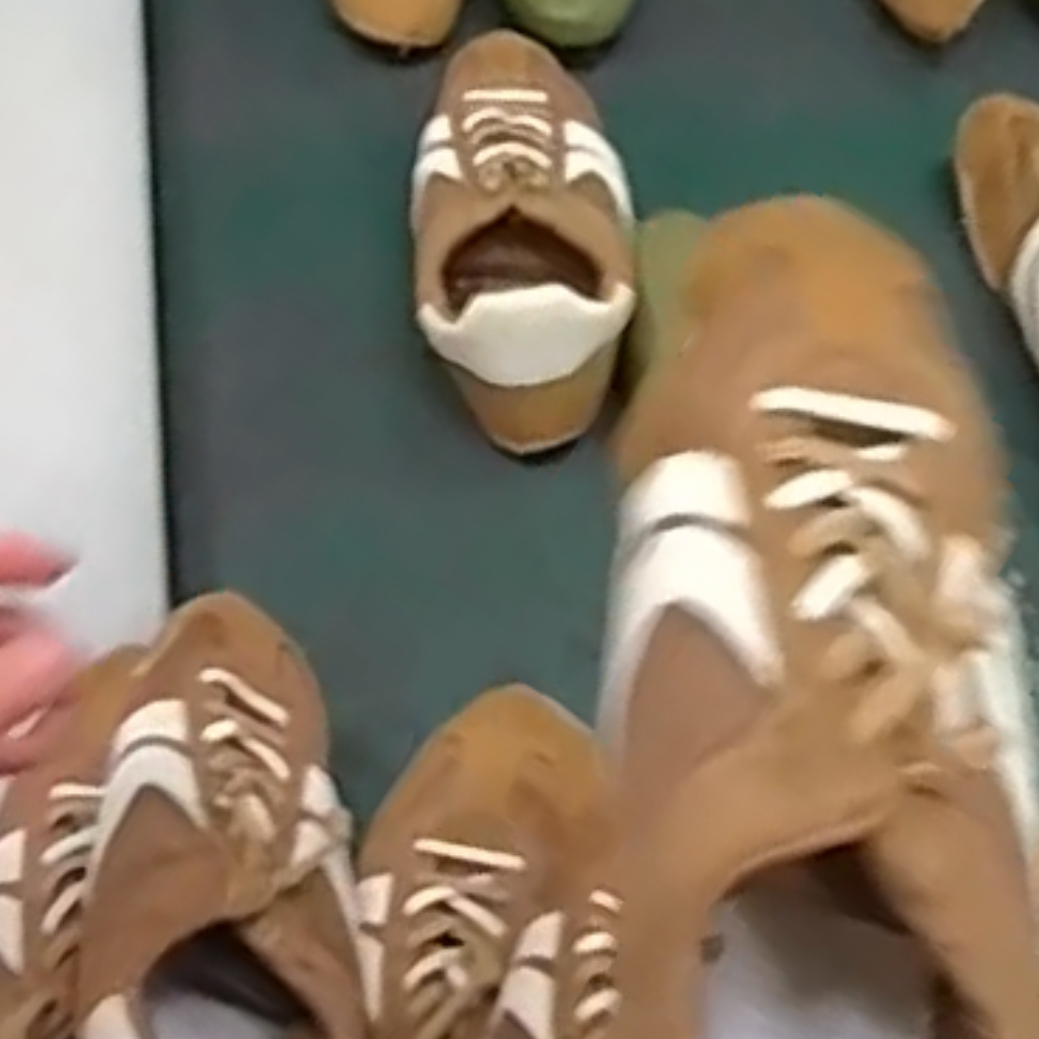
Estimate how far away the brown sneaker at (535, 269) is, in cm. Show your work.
Edge pixels: (521, 34), (521, 459)
Physical size parallel to the image plane ≈ 21.6 cm
Apparent size = 459 - 34 = 425 px
Focal length ≈ 1570 px
Distance = focal length * physical size / apparent size = 1570 * 21.6 / 425 = 79.8 cm
